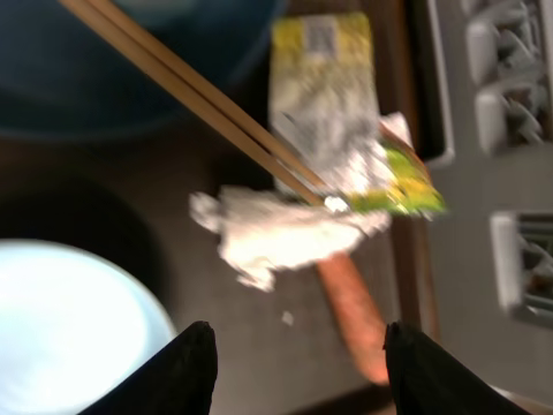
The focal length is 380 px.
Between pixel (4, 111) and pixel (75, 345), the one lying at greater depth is pixel (75, 345).
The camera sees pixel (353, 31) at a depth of 192 mm.
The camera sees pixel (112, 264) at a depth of 196 mm.
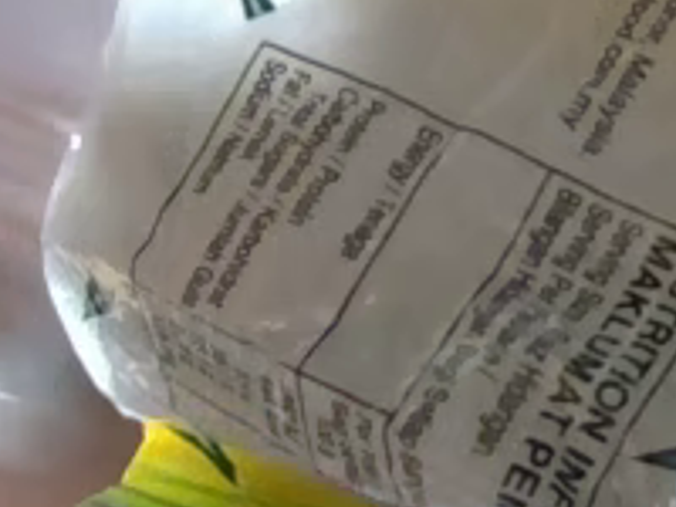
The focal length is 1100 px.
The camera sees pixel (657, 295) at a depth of 77 mm.
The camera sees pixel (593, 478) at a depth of 78 mm.
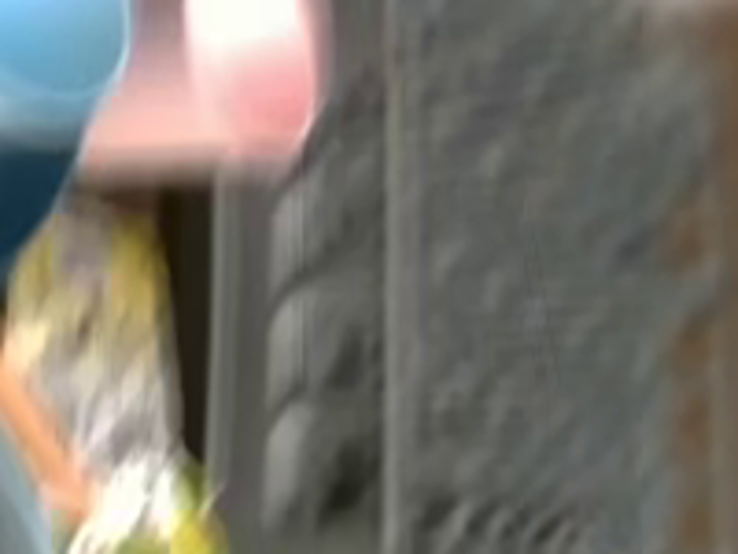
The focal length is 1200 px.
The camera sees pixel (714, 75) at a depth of 853 mm.
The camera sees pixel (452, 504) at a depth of 633 mm.
